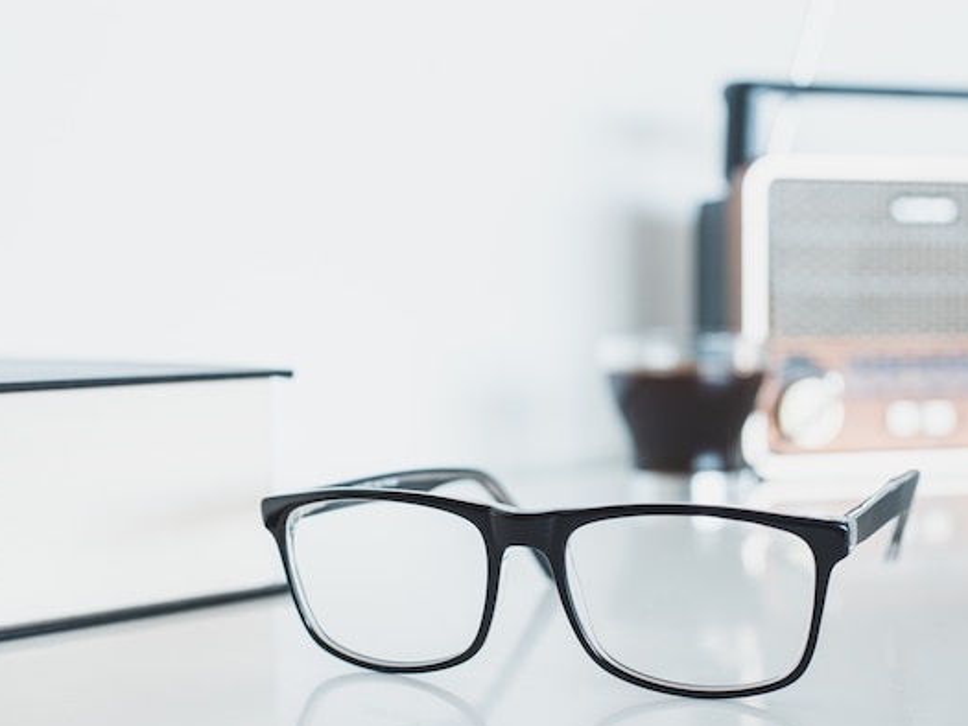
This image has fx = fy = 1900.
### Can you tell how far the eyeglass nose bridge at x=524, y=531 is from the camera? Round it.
41 centimeters

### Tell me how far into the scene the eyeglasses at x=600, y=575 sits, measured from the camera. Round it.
49 centimeters

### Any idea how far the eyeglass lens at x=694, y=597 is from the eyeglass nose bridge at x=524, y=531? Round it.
7 centimeters

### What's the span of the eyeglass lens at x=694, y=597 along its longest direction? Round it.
6 centimeters

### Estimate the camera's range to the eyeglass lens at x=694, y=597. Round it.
46 centimeters

